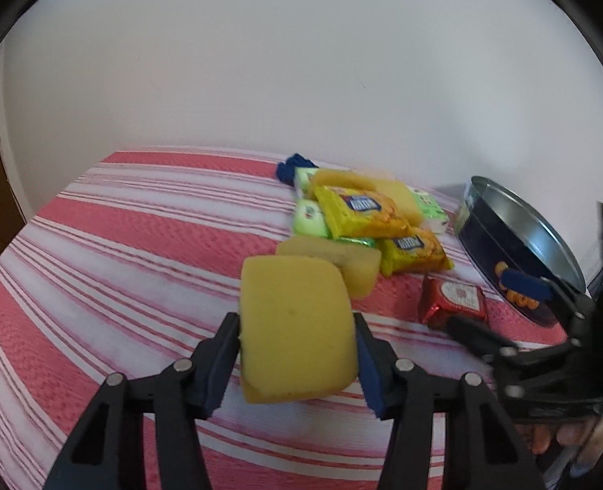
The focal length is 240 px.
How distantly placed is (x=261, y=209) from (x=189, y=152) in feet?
0.72

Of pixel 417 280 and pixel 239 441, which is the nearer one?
pixel 239 441

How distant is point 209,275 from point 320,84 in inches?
12.89

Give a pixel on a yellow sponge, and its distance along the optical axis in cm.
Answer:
(295, 327), 10.0 cm

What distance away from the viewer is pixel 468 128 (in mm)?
312

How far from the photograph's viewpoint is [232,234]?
0.729 ft

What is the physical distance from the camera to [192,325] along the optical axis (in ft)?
0.48

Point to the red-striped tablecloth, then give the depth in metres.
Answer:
(134, 256), 0.183 metres

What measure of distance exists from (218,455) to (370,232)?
19.6 cm

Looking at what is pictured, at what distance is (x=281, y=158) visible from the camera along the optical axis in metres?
0.37

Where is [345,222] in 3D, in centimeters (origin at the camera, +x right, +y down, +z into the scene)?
(3.4, -1.8, 18.9)

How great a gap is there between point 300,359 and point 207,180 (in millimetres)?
271

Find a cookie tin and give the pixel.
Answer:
(515, 244)

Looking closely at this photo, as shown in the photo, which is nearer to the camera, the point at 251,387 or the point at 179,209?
the point at 251,387

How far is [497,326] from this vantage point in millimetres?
182

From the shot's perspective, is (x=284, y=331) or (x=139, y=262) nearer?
(x=284, y=331)

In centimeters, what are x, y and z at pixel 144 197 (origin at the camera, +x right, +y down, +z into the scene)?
(-19.2, -6.1, 25.2)

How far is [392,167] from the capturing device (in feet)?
1.31

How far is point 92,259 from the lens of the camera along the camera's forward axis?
0.17 m

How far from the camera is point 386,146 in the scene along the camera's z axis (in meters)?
0.38
